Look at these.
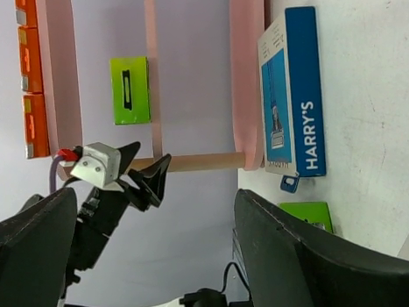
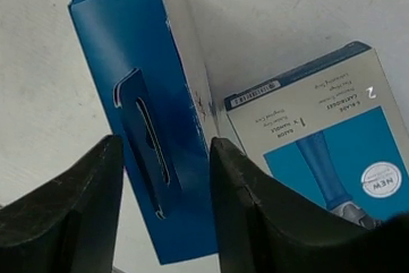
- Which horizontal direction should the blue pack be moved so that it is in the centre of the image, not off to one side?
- right
